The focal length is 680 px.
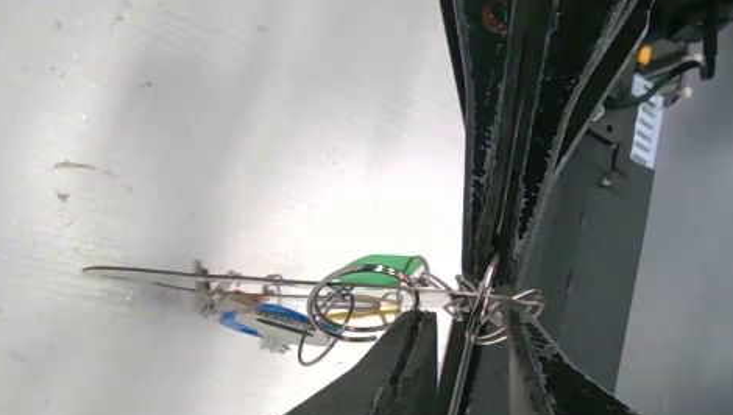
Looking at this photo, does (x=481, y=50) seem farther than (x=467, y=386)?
No

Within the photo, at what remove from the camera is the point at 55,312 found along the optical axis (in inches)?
13.82

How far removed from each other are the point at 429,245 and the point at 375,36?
13.8 centimetres

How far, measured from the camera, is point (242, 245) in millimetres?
392

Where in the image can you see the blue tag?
(273,319)

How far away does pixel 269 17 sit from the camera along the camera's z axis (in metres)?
0.41

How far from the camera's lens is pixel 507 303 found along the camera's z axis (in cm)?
14.1

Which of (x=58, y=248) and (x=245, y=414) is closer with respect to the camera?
(x=58, y=248)

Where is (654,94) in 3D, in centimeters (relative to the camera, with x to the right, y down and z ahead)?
(22.7, -9.0, 51.0)

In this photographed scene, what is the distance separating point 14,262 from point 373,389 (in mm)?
300

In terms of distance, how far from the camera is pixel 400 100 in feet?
1.46

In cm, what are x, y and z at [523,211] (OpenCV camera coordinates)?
(3.2, 0.1, 13.4)

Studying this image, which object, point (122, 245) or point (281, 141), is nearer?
point (122, 245)

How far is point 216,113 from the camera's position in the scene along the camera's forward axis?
0.40m

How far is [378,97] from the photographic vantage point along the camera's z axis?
43.8 centimetres

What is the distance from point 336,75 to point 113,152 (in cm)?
13.4

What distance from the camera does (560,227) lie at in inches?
19.23

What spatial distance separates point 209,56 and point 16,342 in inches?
6.86
